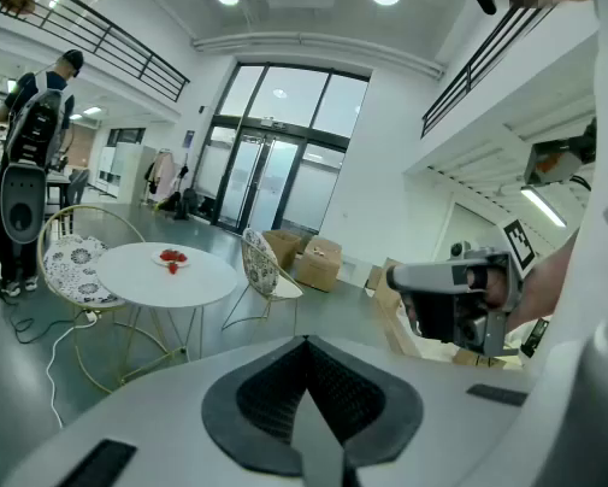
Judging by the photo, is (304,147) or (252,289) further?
(304,147)

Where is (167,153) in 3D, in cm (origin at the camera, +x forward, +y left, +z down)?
(340.1, 314.9, -210.6)

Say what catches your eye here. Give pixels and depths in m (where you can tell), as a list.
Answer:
- backpack (36, 135)
- table (170, 282): 0.463 m

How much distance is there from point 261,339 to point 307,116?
4.25m

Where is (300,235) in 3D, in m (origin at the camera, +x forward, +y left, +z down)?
(3.891, 0.077, -0.169)

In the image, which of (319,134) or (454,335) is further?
(319,134)

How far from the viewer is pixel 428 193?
3.07 m

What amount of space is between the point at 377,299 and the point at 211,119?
567.1 cm

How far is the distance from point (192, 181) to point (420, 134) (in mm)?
5275

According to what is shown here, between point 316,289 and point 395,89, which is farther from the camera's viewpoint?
point 395,89

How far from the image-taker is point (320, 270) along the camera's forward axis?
8.413ft

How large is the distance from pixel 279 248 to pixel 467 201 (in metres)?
3.82

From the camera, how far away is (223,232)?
154.39 inches

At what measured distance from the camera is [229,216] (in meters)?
4.10

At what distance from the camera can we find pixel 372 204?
3.29 meters

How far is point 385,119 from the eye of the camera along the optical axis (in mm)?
3053

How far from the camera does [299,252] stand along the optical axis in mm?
3784

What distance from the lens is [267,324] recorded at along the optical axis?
145.9cm
